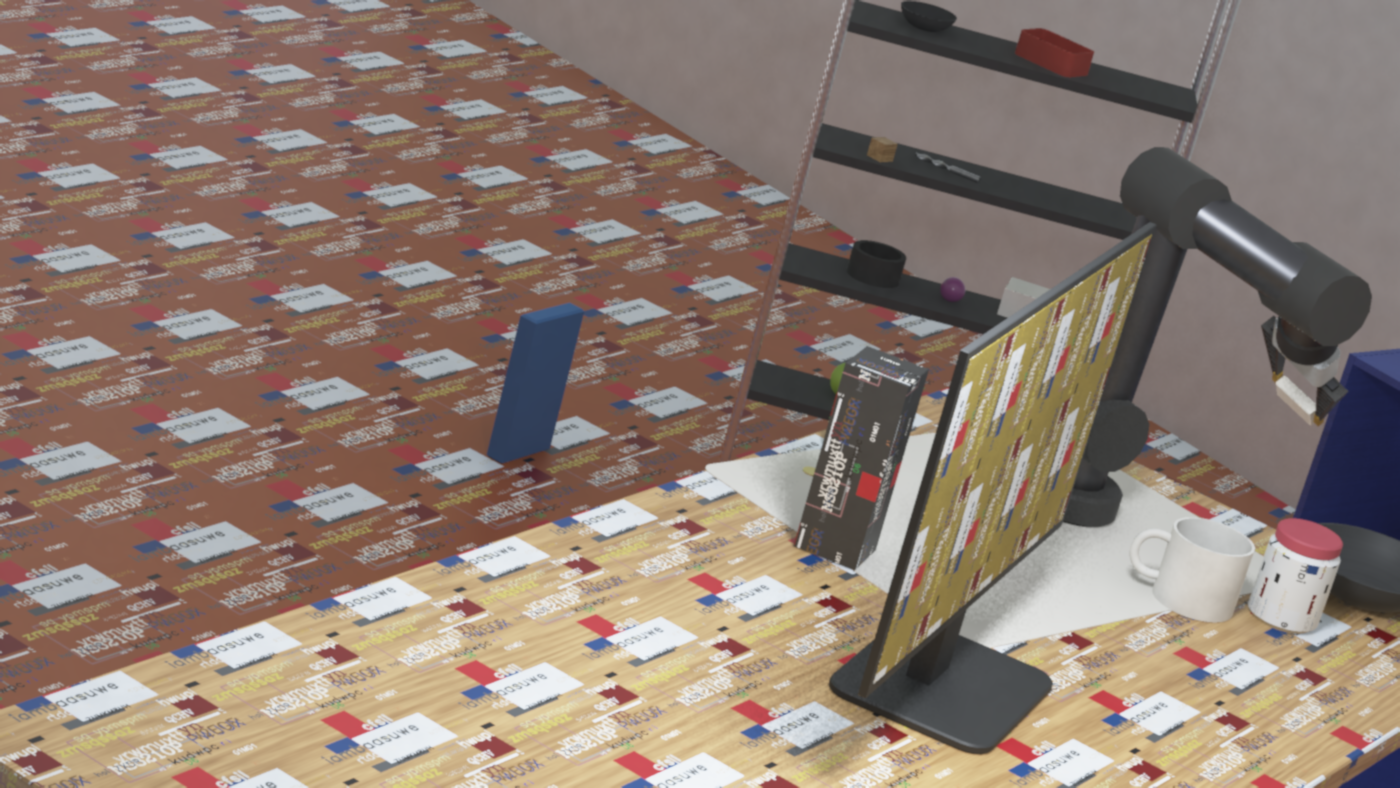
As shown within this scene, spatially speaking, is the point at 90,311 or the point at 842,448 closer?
the point at 842,448

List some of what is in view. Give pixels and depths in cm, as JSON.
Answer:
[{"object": "mug", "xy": [1198, 568], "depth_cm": 350.4}, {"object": "block", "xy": [1296, 399], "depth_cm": 382.2}]

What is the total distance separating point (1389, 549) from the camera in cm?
375.6

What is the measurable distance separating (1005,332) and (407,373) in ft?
10.55

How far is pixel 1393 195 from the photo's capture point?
6.28 metres

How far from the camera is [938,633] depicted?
310.6 centimetres

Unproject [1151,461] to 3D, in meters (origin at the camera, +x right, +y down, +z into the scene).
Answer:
(0.887, 0.133, 6.547)

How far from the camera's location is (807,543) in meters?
3.43

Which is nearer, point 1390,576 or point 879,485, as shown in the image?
point 879,485

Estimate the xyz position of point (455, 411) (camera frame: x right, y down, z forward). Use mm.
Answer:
(-434, 31, 5921)

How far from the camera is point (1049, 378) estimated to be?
3.13 metres

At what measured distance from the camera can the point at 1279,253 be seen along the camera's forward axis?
11.644 ft

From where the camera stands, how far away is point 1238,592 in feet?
11.60

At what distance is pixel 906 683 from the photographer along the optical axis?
10.455 feet

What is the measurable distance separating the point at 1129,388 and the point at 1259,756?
1.768 ft

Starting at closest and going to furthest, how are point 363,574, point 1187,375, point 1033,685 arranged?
1. point 1033,685
2. point 363,574
3. point 1187,375

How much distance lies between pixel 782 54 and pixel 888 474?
4.19 m

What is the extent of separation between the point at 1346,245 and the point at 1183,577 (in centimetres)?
297.9
